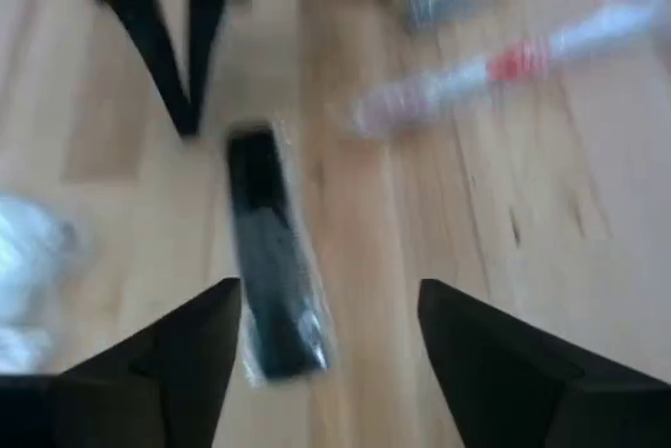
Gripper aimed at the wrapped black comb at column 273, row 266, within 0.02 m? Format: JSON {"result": false}
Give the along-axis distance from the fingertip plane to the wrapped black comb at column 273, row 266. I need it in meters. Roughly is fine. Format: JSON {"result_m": 0.07}
